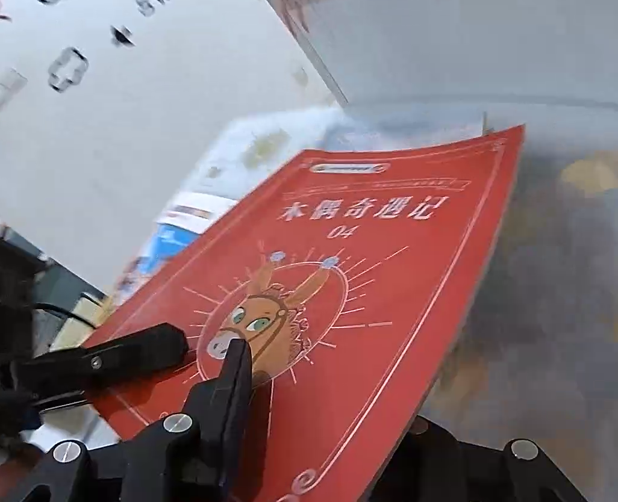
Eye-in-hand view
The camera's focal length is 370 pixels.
Check which of the spot at (525, 244) and the spot at (247, 492) is farther from the camera. Return JSON.
Answer: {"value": "spot at (525, 244)"}
Estimate how far from the lens the spot at (117, 297) is. Answer in centimetres. Return JSON.
Answer: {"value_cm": 50}
Give the depth of the spot at (374, 491) relative to the camera. Answer in centimetres. Return JSON.
Answer: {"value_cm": 7}
Depth reading at the spot at (267, 360) in centimetres? Return JSON.
Answer: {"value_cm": 13}
